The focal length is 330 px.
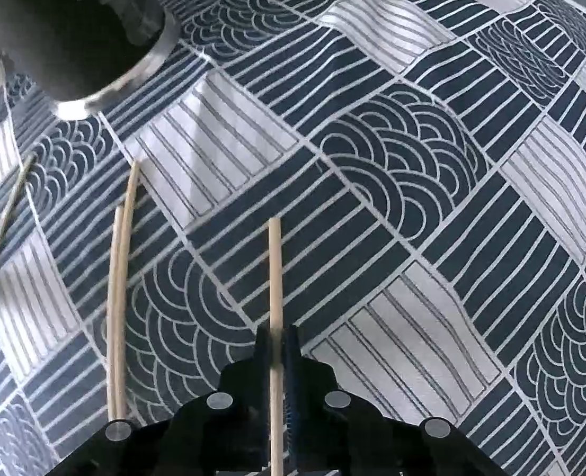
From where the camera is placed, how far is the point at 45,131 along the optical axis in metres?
0.184

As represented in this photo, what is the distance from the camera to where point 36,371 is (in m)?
0.137

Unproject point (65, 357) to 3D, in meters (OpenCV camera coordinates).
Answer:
(-0.124, 0.065, 0.139)

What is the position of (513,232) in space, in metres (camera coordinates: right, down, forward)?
(0.113, -0.004, 0.140)

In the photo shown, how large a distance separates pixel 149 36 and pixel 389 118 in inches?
6.29

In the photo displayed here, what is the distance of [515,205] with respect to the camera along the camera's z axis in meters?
0.143

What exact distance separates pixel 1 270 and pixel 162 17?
21.2 centimetres

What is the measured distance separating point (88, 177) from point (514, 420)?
0.886 ft

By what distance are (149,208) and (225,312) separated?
0.222 ft

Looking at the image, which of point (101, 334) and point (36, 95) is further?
point (36, 95)

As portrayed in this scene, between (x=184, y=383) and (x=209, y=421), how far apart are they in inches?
3.18

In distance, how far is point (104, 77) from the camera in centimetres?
16.7

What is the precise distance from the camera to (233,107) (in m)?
0.169

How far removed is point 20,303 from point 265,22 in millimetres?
247

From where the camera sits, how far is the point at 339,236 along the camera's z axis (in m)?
0.145

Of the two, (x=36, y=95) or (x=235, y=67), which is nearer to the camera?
(x=235, y=67)

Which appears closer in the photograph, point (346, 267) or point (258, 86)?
point (346, 267)

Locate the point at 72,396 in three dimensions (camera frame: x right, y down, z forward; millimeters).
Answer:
(-119, 85, 132)

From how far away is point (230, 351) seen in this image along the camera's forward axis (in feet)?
0.444

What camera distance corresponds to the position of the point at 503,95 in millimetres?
162

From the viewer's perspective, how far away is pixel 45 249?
15.7 centimetres
